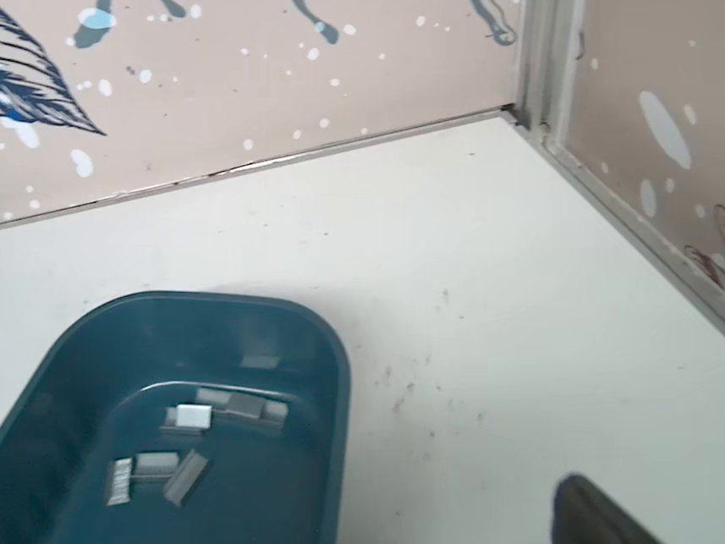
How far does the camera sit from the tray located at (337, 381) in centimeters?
28.4 centimetres
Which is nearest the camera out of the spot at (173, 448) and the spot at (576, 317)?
the spot at (173, 448)
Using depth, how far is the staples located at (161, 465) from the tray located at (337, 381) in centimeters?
11.7 centimetres
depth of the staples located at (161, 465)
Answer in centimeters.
31.9 centimetres
